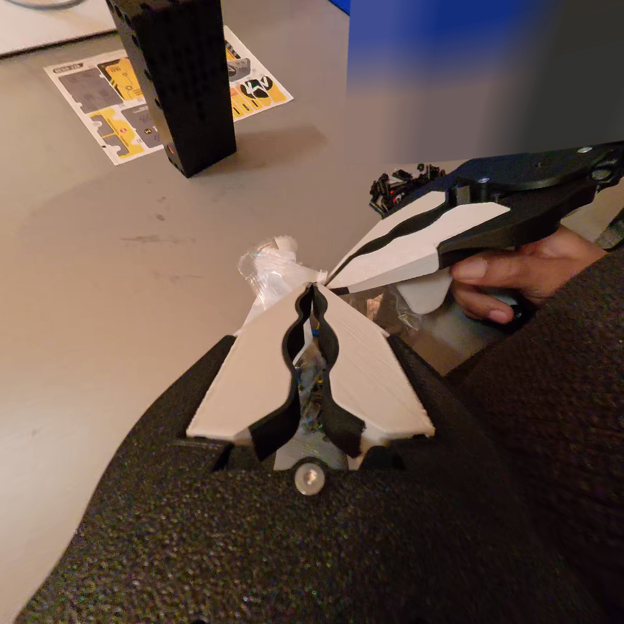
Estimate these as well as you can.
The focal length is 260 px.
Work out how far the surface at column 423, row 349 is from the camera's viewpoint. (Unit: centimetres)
roughly 21.7 centimetres
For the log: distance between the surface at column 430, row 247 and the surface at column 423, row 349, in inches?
roughly 4.3 inches
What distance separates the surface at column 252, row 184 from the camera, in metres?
roughly 0.240 metres
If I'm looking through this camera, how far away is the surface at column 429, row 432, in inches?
roughly 2.6 inches
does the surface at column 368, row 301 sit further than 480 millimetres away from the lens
no
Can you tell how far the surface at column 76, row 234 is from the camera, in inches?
roughly 7.8 inches
